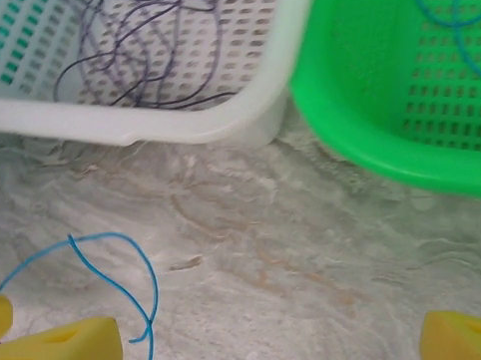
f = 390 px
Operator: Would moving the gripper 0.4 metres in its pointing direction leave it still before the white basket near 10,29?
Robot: No
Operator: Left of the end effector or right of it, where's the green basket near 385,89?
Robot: right
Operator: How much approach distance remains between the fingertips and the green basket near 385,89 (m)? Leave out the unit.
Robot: 0.164
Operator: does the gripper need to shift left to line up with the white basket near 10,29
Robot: Yes
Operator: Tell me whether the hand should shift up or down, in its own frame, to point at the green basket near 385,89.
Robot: up
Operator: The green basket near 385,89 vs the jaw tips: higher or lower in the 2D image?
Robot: Higher
